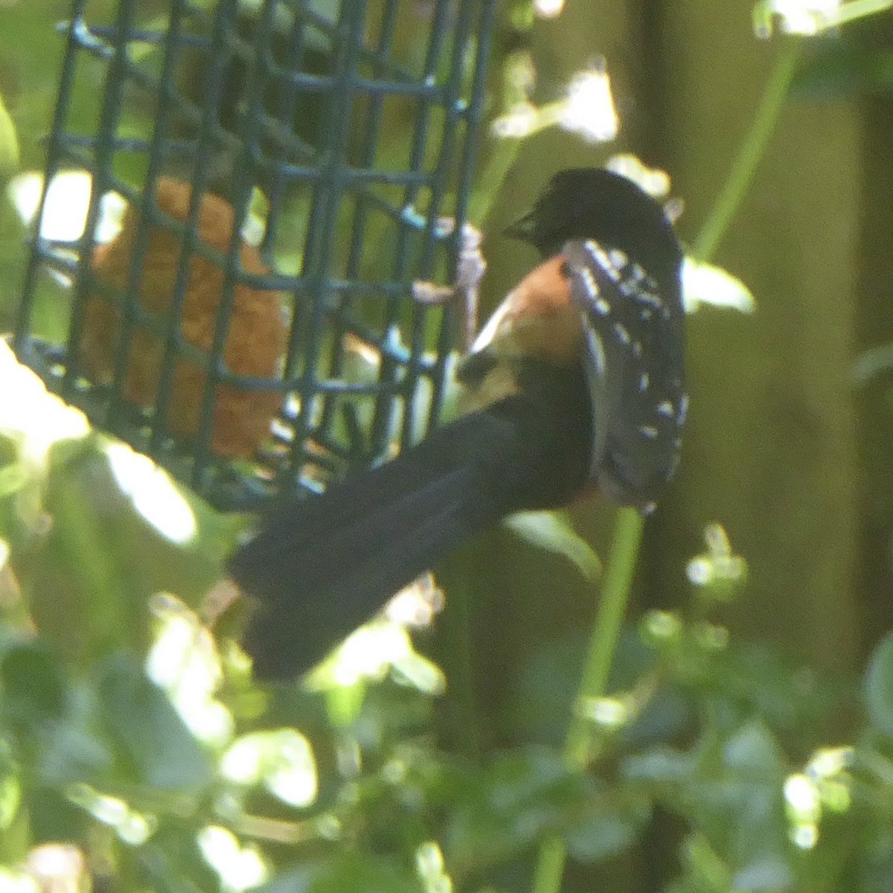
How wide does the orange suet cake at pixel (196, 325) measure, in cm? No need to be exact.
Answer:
4 centimeters.
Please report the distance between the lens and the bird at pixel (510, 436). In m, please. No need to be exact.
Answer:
0.57 meters.
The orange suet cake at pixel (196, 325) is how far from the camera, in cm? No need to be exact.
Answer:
52 centimeters.
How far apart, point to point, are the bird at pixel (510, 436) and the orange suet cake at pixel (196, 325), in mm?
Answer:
89 millimeters.
